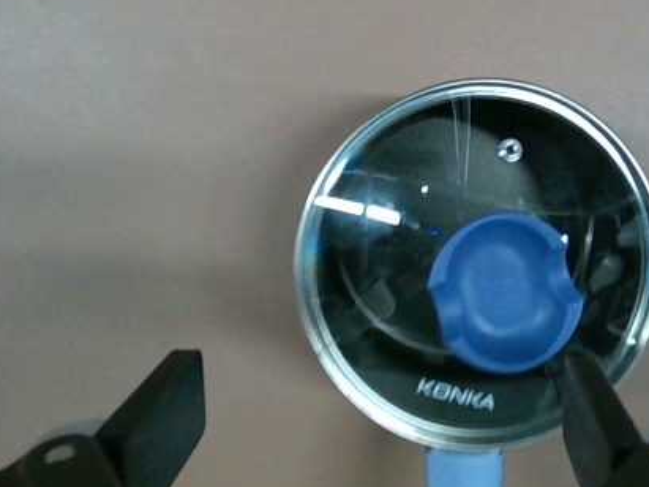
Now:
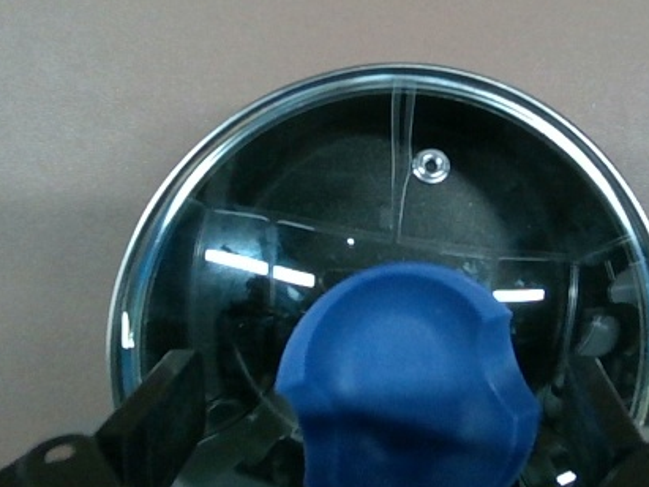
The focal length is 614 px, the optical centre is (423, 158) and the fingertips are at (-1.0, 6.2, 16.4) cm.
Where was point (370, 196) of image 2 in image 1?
[442, 162]
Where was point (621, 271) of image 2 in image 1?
[627, 222]
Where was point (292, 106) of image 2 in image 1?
[410, 109]
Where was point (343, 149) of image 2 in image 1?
[423, 127]
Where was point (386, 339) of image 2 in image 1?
[491, 259]
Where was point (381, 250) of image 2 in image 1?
[453, 203]
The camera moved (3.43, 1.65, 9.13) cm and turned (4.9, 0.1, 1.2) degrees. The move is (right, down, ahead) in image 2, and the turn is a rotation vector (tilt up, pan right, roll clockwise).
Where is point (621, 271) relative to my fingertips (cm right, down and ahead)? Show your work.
Match in image 1: (627, 222)
Lens distortion: small
Without the rotation = (627, 222) rotated by (-4.9, -0.1, -1.2) degrees = (630, 271)
Shift in x = 630 - 621 = 9 px, too small to triangulate
Estimated depth ≈ 19.9 cm
Right of the camera = (x - centre x) * depth / focal length = (621 - 423) * 19.9 / 614 = 6.4 cm
Down from the camera = (y - centre y) * depth / focal length = (271 - 158) * 19.9 / 614 = 3.7 cm
From the fingertips = (right, down, depth) - fingertips = (6.4, 3.7, 19.9) - (-1.0, 6.2, 16.4) = (7.4, -2.5, 3.5) cm
Between the fingers? no
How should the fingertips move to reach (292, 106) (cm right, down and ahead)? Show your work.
Match in image 1: (410, 109)
Lens distortion: small
Without the rotation = (410, 109) rotated by (-4.9, -0.1, -1.2) degrees = (408, 162)
Shift in x = 408 - 292 = 116 px
Pixels from centre = 408 - 423 = -15 px
Depth = (focal length * move right - pixels from centre * move ahead) / shift = (614 * 3.43 - (-15) * 9.13) / 116 = (2106.02 - (-136.95)) / 116 = 2242.97 / 116 = 19.3 cm
Right of the camera = (x - centre x) * depth / focal length = (292 - 423) * 19.3 / 614 = -4.1 cm
Down from the camera = (y - centre y) * depth / focal length = (106 - 158) * 19.3 / 614 = -1.6 cm
From the fingertips = (right, down, depth) - fingertips = (-4.1, -1.6, 19.3) - (-1.0, 6.2, 16.4) = (-3.1, -7.8, 2.9) cm
Between the fingers? no
